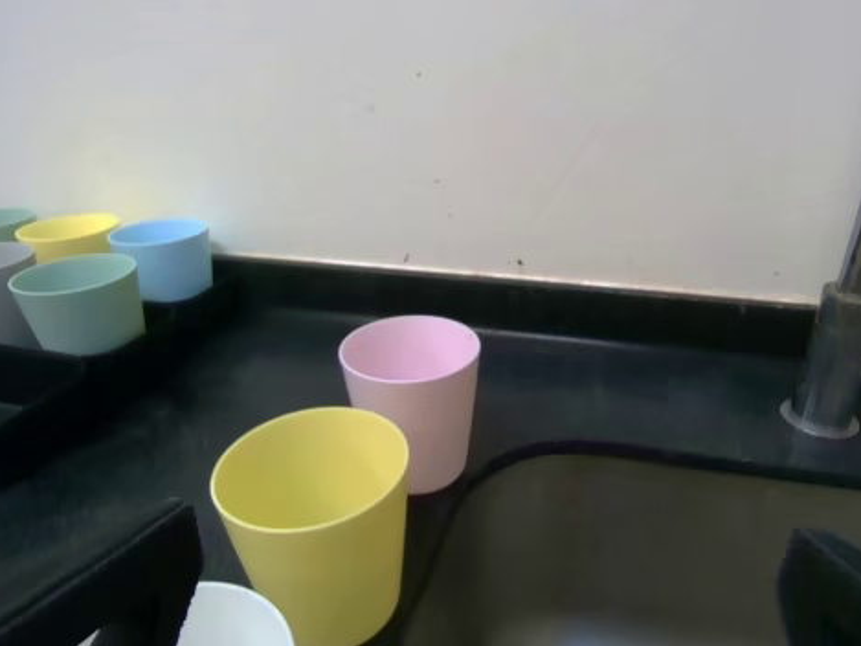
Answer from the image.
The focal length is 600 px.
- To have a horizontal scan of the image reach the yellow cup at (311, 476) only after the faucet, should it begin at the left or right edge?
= right
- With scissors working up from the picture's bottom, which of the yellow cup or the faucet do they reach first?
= the yellow cup
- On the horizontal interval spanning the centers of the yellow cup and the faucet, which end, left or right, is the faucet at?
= right
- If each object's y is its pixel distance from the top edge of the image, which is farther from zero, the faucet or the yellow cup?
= the yellow cup
